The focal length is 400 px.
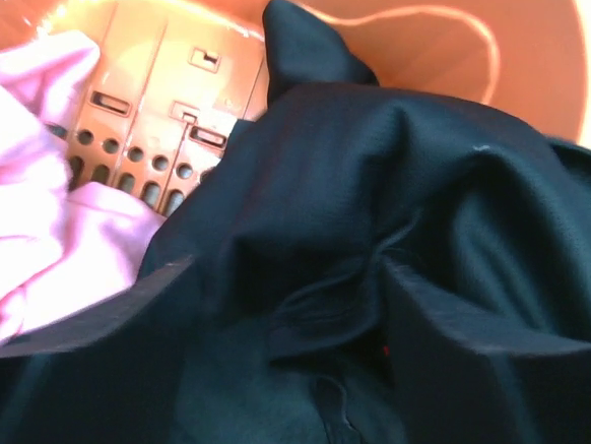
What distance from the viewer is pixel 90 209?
0.193 metres

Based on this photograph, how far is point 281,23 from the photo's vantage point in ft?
0.727

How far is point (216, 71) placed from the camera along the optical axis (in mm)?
255

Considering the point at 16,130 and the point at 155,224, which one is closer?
the point at 16,130

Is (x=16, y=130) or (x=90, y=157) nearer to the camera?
(x=16, y=130)

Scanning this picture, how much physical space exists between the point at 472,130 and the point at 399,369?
0.073 m

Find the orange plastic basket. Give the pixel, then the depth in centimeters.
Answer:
(433, 32), 18.8 centimeters

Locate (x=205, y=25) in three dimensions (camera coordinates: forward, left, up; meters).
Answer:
(0.253, 0.057, 0.125)

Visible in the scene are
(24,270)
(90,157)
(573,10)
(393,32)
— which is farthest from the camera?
(90,157)

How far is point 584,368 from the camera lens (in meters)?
0.044

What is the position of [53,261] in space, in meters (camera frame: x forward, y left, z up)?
(0.166, 0.101, -0.017)

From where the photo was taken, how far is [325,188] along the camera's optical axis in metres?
0.118

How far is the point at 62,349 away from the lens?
6.8 cm

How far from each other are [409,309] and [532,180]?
0.045m

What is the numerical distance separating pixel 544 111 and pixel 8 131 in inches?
7.93

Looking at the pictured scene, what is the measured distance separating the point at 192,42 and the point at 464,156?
0.210 m

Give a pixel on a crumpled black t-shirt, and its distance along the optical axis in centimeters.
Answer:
[433,174], 10.7 centimeters

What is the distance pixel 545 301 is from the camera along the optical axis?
106 millimetres

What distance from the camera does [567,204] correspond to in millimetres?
99
